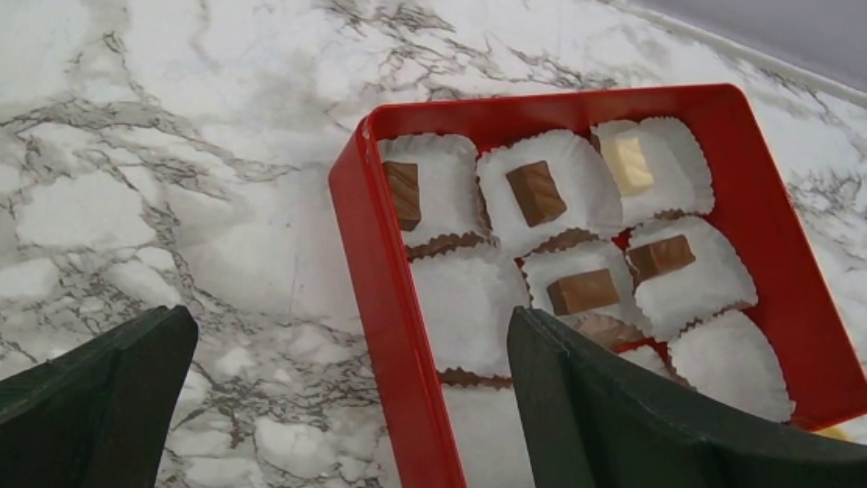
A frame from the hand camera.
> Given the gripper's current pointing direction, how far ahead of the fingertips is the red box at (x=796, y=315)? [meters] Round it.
around 0.11 m
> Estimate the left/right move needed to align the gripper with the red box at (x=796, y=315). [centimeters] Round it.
right 25 cm
